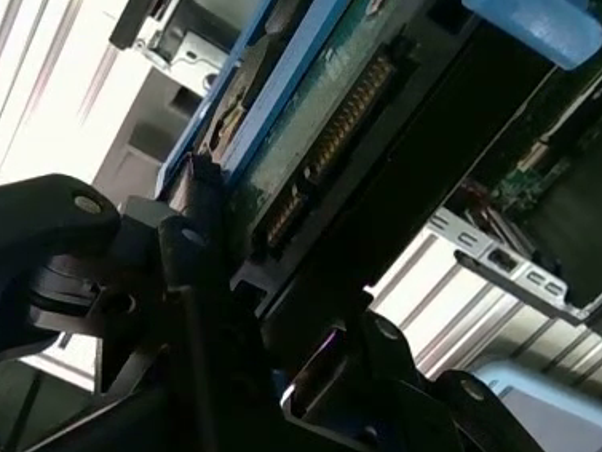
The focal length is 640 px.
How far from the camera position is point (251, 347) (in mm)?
92

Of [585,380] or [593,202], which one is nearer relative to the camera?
[593,202]

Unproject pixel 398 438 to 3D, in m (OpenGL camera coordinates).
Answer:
(0.014, -0.031, -0.092)

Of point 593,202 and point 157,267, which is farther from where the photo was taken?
point 593,202

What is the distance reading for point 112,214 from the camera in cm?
10.9

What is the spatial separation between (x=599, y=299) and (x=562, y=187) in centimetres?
14.3

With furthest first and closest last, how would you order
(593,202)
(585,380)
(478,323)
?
1. (585,380)
2. (478,323)
3. (593,202)

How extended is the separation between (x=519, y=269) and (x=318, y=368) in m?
0.301

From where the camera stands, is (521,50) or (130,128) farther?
(130,128)

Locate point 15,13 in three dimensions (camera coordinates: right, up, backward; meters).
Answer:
(-0.218, 0.163, -0.468)

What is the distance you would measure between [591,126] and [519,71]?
45.7 cm

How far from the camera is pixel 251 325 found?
97 millimetres

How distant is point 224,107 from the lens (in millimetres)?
206

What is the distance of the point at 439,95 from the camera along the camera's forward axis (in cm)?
11.7

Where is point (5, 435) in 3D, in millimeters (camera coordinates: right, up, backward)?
(-778, -553, -1561)

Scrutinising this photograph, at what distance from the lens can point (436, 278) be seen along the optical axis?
0.613 metres

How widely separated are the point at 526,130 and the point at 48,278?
1.391 feet

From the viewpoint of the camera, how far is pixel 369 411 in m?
0.110

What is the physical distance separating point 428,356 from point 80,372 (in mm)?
359

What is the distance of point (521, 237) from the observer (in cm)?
52.4

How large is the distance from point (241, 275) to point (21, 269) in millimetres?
50

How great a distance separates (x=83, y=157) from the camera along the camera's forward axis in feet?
1.727

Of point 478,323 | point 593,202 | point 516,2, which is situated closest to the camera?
point 516,2
